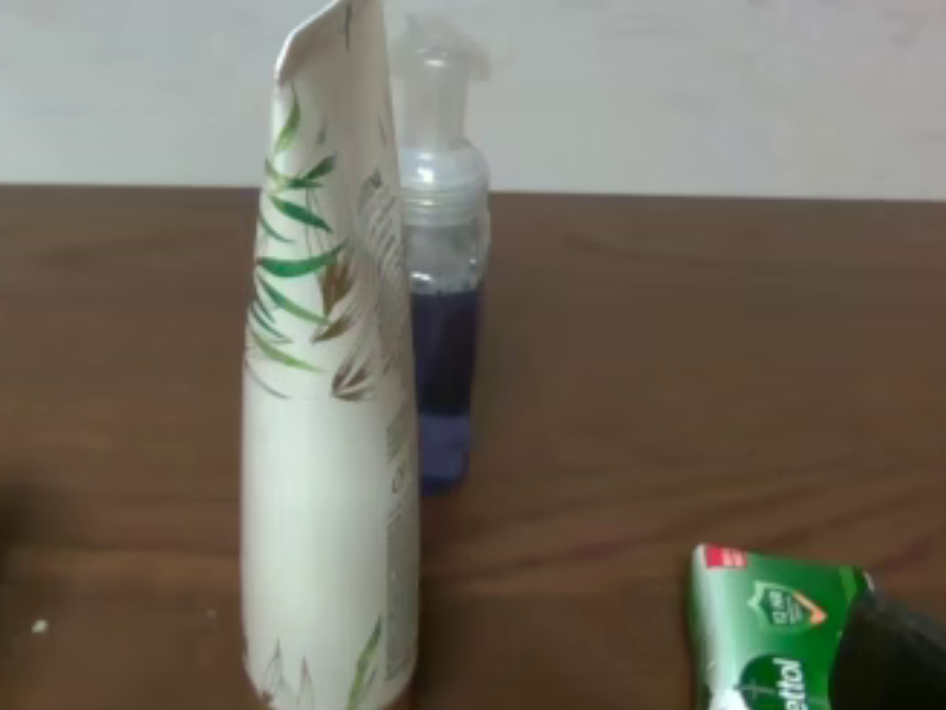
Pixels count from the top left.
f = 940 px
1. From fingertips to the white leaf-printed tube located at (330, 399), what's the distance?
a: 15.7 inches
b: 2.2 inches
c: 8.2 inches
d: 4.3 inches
d
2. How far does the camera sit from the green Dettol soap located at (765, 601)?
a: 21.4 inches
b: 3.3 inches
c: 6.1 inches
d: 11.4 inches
d
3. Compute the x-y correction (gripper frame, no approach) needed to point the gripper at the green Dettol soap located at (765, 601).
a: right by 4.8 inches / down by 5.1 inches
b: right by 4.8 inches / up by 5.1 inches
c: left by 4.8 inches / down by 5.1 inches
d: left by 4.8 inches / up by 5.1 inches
a
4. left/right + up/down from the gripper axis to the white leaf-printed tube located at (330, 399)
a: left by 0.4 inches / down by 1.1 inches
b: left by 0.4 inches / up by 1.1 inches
a
